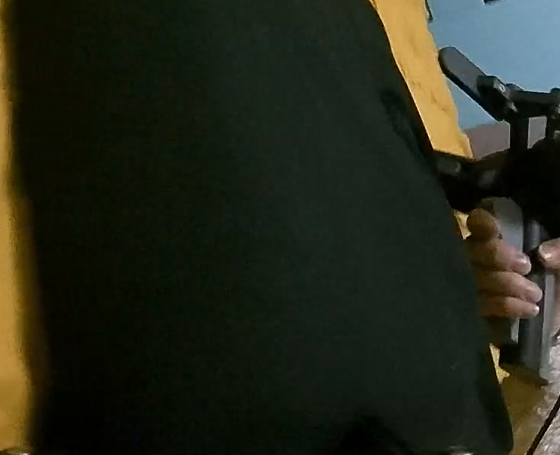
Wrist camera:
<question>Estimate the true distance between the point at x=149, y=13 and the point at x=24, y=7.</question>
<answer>40 millimeters</answer>
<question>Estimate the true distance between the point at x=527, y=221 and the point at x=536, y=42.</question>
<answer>1488 millimeters</answer>
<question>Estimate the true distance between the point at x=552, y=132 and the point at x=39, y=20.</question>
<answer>305 millimeters</answer>
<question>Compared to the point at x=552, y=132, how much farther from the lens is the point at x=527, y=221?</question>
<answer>57 millimeters</answer>
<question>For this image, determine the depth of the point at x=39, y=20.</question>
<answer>149 millimeters</answer>
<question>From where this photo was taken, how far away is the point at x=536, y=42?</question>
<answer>1605 millimeters</answer>
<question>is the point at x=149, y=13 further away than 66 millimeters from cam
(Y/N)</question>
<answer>Y</answer>
